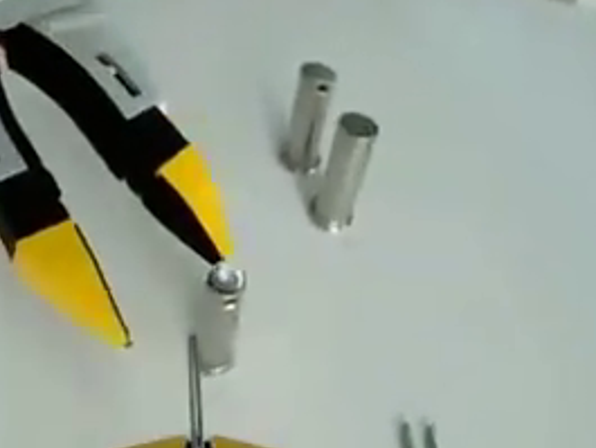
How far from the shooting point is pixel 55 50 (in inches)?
6.32

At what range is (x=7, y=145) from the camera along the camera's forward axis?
0.14m

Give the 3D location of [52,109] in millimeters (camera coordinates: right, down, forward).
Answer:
(-165, -81, 290)

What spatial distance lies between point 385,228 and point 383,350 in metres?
0.08

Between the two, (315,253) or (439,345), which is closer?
(439,345)

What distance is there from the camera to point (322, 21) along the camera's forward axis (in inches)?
17.32

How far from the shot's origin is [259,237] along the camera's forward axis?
0.816ft

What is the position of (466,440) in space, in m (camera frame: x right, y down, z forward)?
(0.084, 0.097, 0.196)

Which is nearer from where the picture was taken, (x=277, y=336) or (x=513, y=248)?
(x=277, y=336)

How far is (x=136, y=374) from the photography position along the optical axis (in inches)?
7.34

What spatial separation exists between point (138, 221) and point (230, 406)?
0.360 ft

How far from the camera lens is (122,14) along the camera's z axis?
39.5cm

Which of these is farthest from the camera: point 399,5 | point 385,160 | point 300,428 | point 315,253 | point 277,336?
point 399,5

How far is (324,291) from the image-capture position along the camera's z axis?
9.23 inches

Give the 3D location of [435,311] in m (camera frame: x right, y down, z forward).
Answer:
(0.073, 0.044, 0.239)

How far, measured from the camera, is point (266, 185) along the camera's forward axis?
0.28m

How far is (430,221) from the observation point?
0.28m

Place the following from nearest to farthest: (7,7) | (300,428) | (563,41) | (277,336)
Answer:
(7,7)
(300,428)
(277,336)
(563,41)

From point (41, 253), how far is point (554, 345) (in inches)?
10.28

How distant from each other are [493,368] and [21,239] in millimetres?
221

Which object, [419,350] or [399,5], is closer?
[419,350]

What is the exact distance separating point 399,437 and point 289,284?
91 mm

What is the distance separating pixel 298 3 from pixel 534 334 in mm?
383
